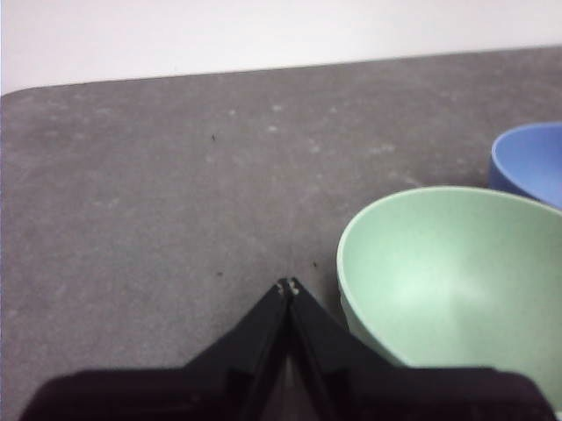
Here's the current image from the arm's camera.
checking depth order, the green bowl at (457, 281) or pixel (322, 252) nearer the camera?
The green bowl at (457, 281)
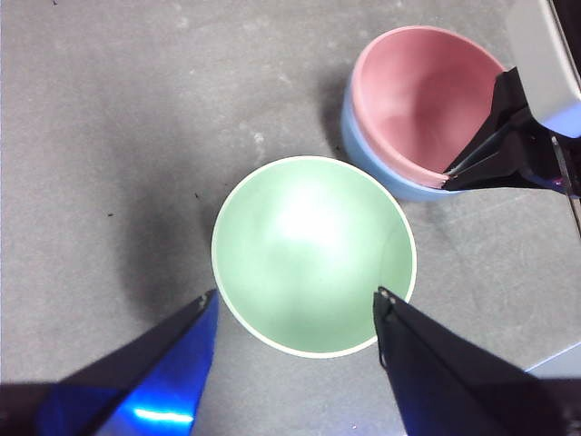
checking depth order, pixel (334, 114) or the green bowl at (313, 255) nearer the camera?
The green bowl at (313, 255)
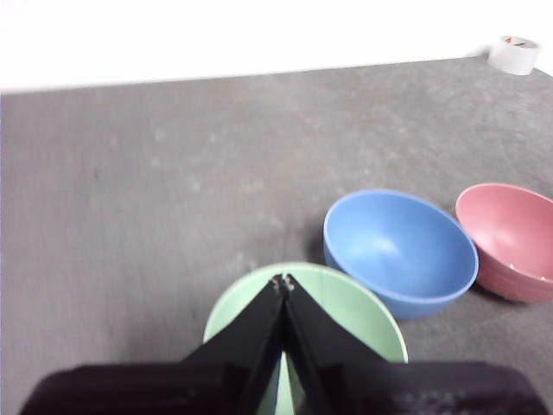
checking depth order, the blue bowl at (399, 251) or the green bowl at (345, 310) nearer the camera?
The green bowl
